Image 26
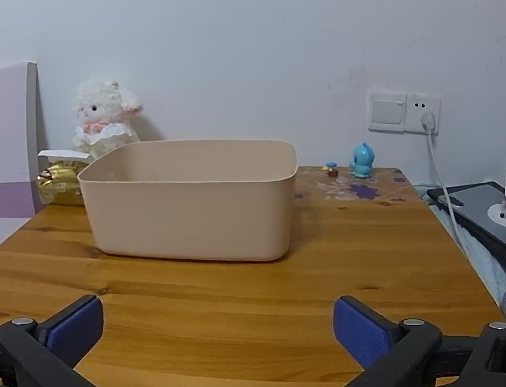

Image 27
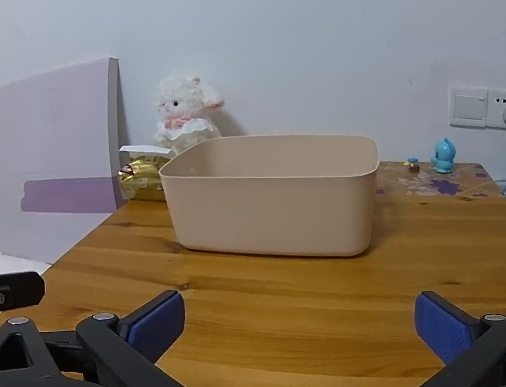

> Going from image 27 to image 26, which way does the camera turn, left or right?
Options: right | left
right
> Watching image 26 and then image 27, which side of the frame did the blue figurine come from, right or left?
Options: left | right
left
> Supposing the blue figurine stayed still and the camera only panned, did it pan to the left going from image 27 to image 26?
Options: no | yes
no
